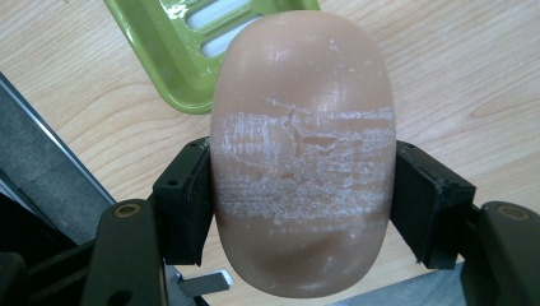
Any idea how far the green soap dish at 178,43 is from the spot at 213,63? -> Looks like 0.022m.
